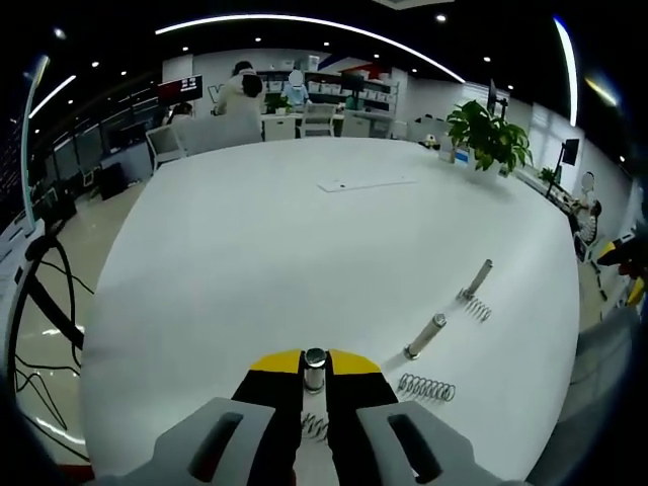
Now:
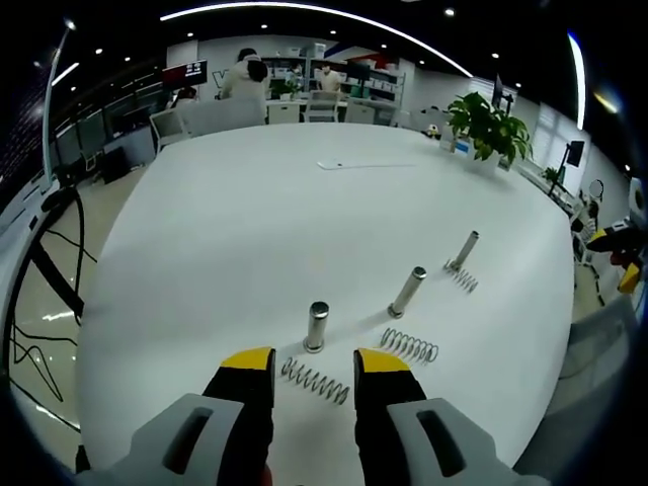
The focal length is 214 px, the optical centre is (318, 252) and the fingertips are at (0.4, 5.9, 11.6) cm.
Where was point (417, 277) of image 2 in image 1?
[437, 325]
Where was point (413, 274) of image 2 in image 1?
[433, 321]
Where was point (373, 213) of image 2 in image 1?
[381, 240]
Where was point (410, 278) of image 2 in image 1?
[429, 325]
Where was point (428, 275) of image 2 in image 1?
[447, 318]
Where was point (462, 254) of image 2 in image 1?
[474, 283]
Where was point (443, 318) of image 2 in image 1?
[458, 354]
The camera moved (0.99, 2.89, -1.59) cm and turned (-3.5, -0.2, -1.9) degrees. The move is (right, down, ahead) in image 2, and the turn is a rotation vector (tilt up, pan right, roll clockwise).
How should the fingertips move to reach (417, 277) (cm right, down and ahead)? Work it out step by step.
In image 1: (437, 325)
Lens distortion: too large to triangulate
Estimated depth ≈ 15.1 cm
Right of the camera ≈ 7.6 cm
Down from the camera ≈ 1.9 cm
Offset = (right, down, depth) - fingertips = (7.6, 1.9, 15.1) - (0.4, 5.9, 11.6) = (7.2, -4.0, 3.5) cm
Between the fingers? no
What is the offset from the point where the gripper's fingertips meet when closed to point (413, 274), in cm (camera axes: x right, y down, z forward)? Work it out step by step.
In image 1: (433, 321)
Lens distortion: too large to triangulate
Estimated depth ≈ 15.3 cm
Right of the camera ≈ 7.3 cm
Down from the camera ≈ 1.7 cm
Offset = (right, down, depth) - fingertips = (7.3, 1.7, 15.3) - (0.4, 5.9, 11.6) = (6.9, -4.2, 3.7) cm
Between the fingers? no
